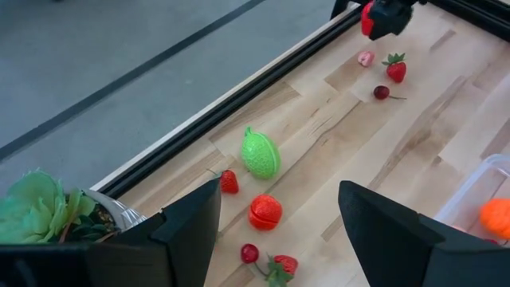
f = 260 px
1. Planning a pinch grasp on the red ball: how wide is it in metres?
0.043
2. What distance separates the red ball from the camera in metres?
0.317
